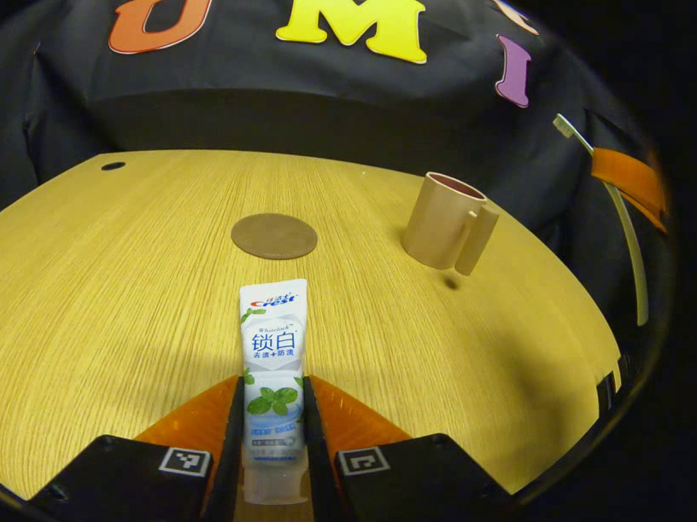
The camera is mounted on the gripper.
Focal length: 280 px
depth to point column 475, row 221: 26 centimeters
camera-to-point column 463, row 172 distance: 69 centimeters
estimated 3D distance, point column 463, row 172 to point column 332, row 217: 53 centimeters
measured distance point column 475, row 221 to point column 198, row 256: 28 centimeters
